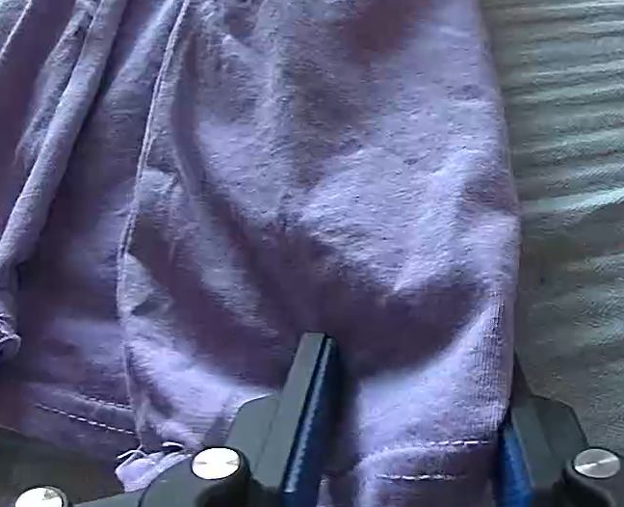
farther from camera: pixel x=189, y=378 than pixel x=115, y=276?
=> Nope
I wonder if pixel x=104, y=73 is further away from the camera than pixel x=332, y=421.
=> Yep
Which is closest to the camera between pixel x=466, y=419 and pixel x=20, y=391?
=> Pixel x=466, y=419
